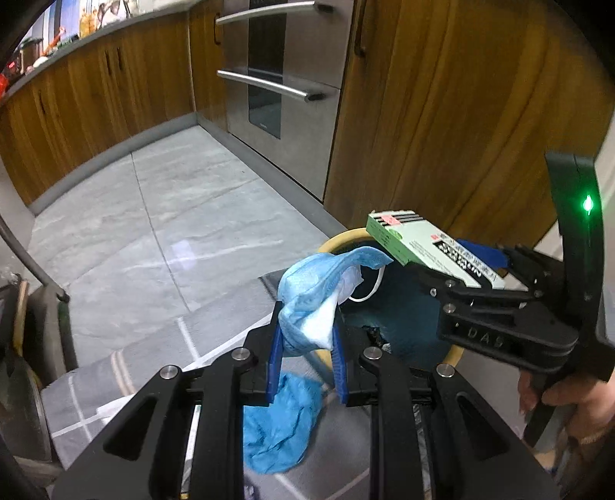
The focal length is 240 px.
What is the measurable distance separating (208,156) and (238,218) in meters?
0.467

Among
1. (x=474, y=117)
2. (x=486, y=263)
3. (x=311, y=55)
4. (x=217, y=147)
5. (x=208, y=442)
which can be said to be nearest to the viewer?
(x=208, y=442)

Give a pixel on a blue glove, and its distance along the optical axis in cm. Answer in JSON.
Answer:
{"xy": [280, 423], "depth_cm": 19.2}

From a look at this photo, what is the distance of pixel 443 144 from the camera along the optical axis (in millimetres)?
293

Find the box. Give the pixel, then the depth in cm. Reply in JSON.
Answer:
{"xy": [423, 250], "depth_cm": 16.5}

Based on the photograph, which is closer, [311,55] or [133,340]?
[311,55]

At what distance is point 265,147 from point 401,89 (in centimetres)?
52.3

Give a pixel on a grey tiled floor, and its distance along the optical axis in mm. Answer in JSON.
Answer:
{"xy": [173, 215], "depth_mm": 725}

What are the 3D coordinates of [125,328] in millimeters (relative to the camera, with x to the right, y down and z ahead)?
(-475, 203, 471)

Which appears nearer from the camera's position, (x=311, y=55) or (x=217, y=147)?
(x=311, y=55)

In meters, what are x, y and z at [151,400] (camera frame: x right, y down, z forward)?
(-0.046, 0.045, 0.050)

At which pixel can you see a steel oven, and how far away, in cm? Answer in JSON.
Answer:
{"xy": [277, 77], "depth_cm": 49.3}

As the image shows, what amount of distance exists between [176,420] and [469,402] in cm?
8.6

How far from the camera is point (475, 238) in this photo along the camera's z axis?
12.64 inches

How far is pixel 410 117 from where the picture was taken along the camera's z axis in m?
0.313

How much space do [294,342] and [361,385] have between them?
0.148ft

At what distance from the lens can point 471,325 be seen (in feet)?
0.294

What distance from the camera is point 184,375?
2.60 inches

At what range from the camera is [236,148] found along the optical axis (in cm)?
92.0

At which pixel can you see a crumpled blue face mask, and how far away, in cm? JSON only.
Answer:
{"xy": [318, 292], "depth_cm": 11.0}

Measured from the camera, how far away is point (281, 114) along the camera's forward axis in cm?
56.9

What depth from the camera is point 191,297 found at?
55.5cm
